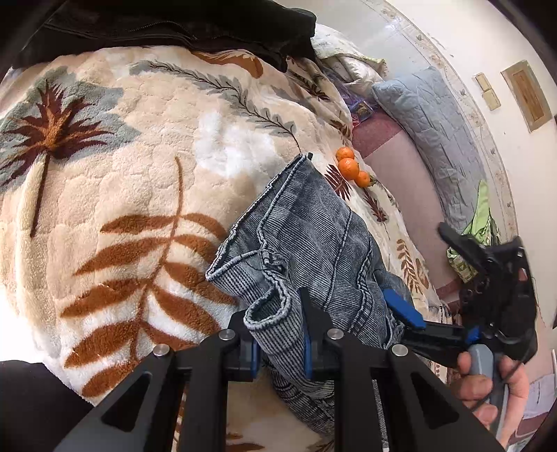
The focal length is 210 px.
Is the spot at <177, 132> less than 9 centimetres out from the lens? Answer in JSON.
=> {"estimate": false}
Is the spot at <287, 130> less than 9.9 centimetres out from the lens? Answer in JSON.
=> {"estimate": false}
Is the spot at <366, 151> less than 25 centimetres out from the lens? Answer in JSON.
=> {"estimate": false}
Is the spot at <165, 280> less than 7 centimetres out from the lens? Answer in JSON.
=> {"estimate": false}
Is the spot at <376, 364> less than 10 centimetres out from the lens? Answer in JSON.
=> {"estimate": true}
